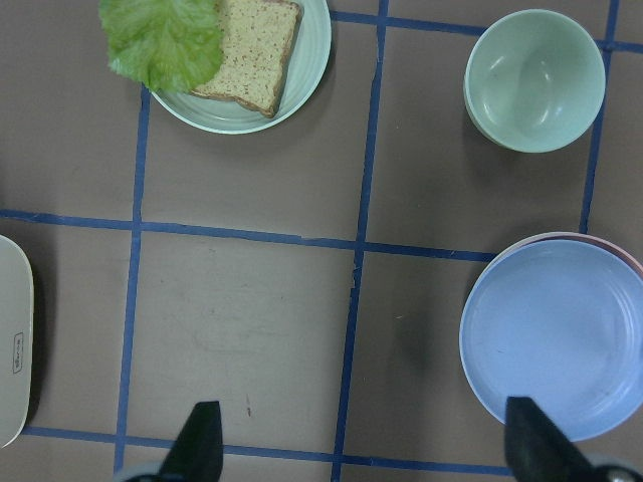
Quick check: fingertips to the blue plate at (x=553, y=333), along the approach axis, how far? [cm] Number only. 34.4
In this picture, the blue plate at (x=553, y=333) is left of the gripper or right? right
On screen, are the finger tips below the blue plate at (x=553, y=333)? yes
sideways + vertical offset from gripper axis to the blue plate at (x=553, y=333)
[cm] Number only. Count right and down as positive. (23.5, 8.2)
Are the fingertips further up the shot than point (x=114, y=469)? yes
